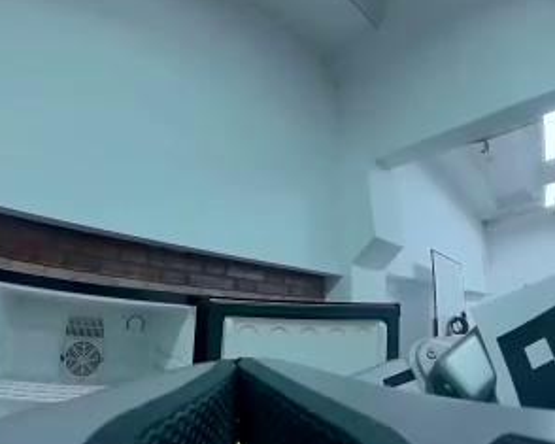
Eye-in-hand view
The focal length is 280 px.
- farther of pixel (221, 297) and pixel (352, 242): pixel (352, 242)
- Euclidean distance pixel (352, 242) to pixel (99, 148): 1.41 meters
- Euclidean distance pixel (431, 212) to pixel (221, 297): 3.14 meters
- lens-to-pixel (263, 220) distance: 1.35 meters
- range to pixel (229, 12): 1.54 meters
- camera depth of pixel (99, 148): 0.87 meters
